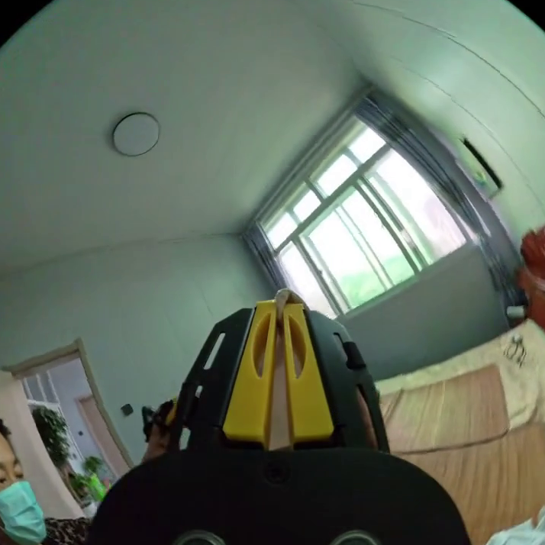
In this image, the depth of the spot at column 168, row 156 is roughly 1.85 meters.
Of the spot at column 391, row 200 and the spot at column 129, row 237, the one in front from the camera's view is the spot at column 391, row 200.
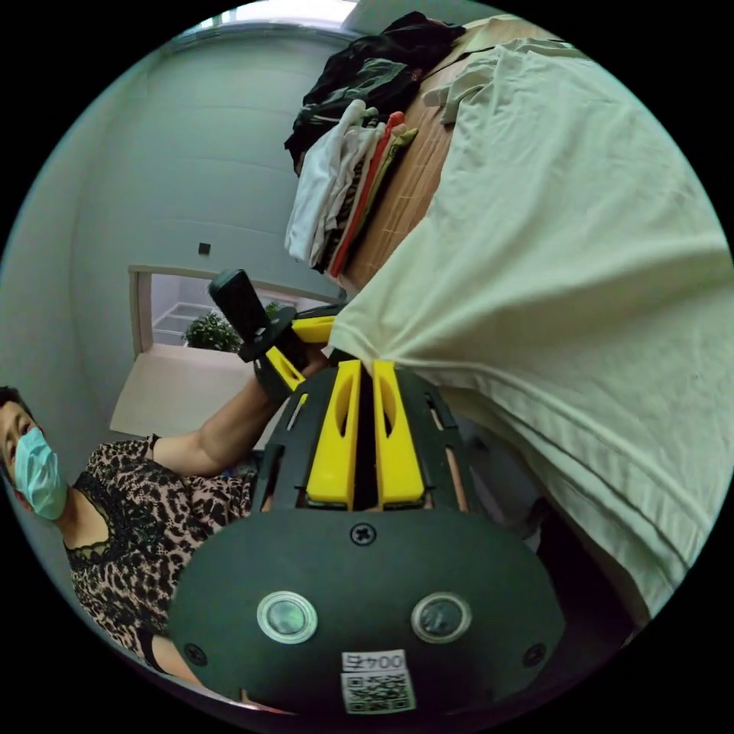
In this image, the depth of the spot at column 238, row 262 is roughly 1.48 meters.
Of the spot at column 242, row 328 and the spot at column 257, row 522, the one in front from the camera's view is the spot at column 257, row 522.
